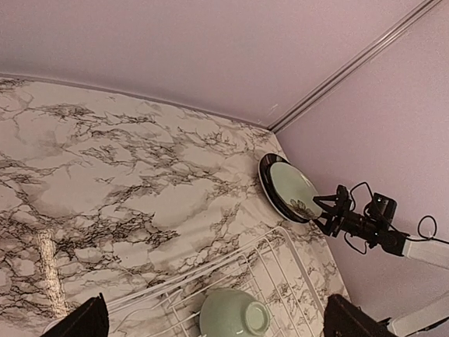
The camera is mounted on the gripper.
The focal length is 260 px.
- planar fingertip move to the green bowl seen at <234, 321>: 29 mm right, 228 mm down
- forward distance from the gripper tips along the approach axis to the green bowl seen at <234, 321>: 151 mm
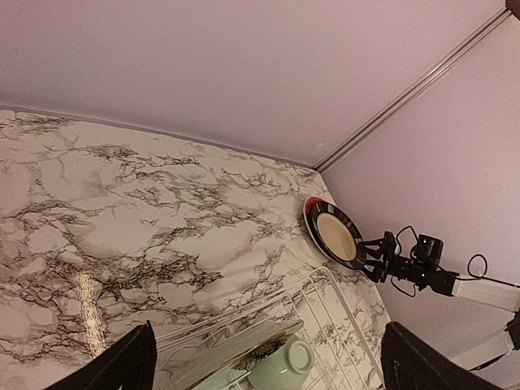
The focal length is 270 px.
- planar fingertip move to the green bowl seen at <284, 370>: 26 mm right, 266 mm down
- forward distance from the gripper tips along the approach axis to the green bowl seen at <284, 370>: 142 mm
